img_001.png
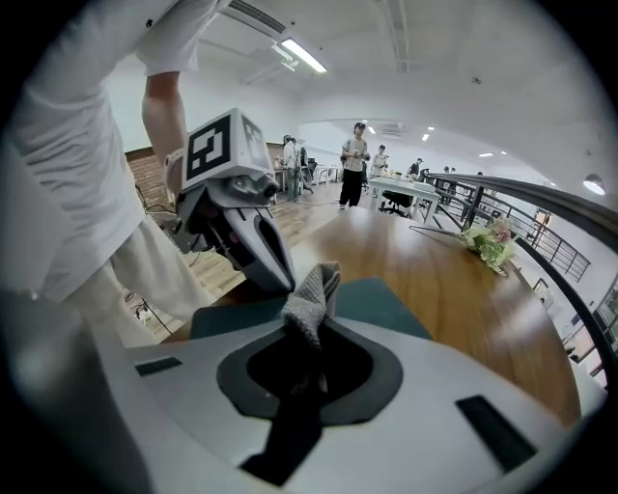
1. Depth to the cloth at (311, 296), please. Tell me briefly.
10.2 centimeters or so.
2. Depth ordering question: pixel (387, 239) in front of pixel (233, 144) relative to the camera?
No
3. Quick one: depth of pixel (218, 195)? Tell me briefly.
About 10.8 centimeters from the camera.
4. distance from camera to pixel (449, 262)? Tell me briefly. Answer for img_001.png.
I'd estimate 23.4 centimeters.
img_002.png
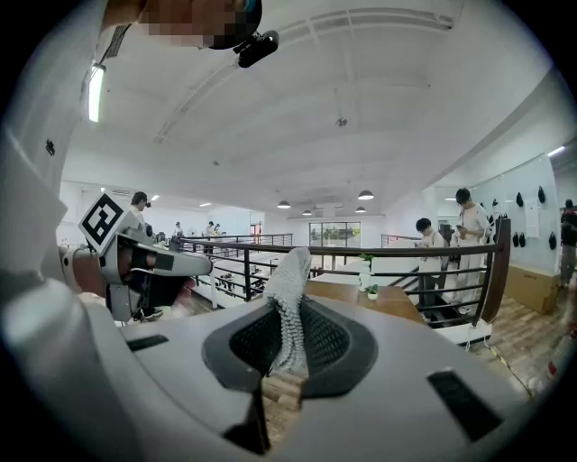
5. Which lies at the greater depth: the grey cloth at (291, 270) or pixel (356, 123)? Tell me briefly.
Pixel (356, 123) sits farther back.
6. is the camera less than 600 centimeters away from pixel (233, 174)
Yes
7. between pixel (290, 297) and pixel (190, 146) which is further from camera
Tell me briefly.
The more distant is pixel (190, 146).
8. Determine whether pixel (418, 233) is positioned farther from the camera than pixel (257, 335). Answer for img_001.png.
Yes
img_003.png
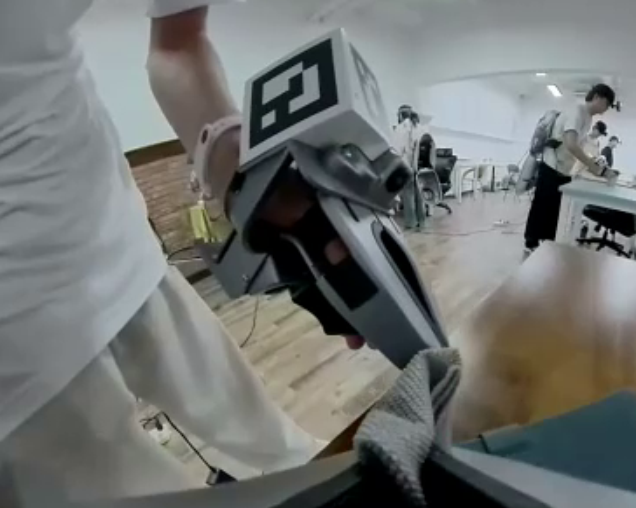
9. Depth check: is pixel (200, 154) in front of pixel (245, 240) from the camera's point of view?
No
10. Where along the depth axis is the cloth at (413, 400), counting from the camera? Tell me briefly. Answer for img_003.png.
I'd say 8.8 centimeters.
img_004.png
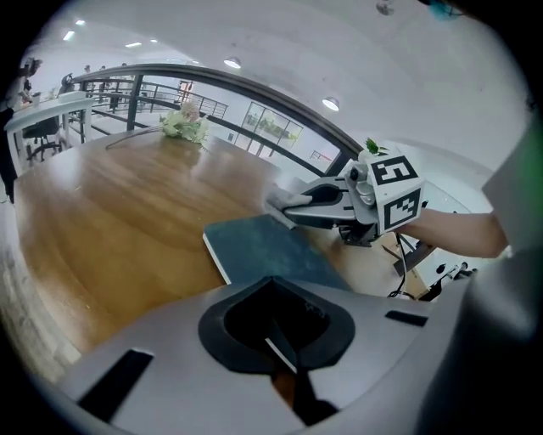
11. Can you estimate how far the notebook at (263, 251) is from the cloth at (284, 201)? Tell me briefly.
Roughly 8.2 centimeters in a straight line.
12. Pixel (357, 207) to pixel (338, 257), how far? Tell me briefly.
12.0 centimeters
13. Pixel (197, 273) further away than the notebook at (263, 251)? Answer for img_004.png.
No
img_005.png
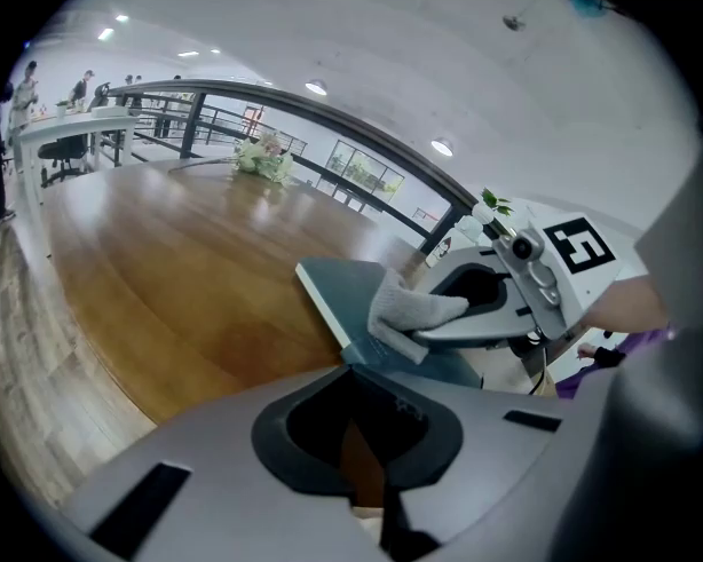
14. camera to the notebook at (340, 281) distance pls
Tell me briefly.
That's 16.1 centimeters.
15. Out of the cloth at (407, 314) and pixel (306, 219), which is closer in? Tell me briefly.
The cloth at (407, 314) is in front.
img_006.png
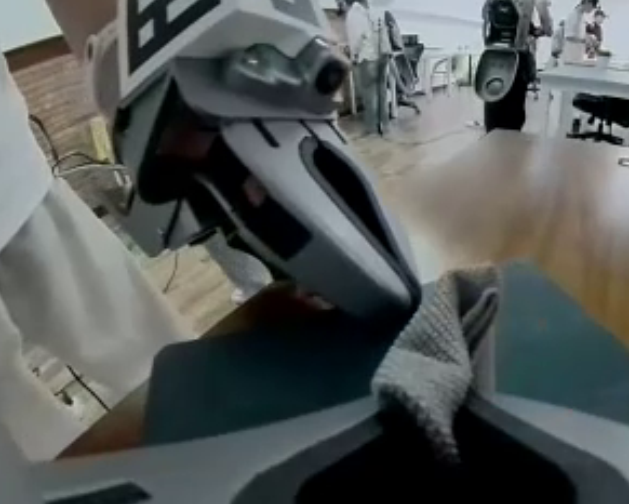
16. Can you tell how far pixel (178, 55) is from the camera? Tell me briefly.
Roughly 11.1 centimeters.
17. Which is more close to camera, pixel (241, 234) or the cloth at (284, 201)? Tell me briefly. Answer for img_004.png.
Pixel (241, 234) is closest.
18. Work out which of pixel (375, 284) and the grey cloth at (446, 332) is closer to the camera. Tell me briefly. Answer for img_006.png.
That's the grey cloth at (446, 332).
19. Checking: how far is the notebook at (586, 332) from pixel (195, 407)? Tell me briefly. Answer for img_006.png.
~17.3 centimeters
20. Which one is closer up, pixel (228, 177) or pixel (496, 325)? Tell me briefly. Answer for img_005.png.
Pixel (496, 325), I think.
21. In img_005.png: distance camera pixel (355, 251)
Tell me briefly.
It's roughly 28.5 centimeters from the lens.
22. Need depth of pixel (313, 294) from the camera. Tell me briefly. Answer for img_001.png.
Pixel (313, 294) sits about 10.3 centimeters away.
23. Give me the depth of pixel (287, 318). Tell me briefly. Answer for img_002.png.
The camera is 8.7 centimeters from pixel (287, 318).
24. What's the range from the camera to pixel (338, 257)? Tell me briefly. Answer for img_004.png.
It's about 22.6 centimeters away.
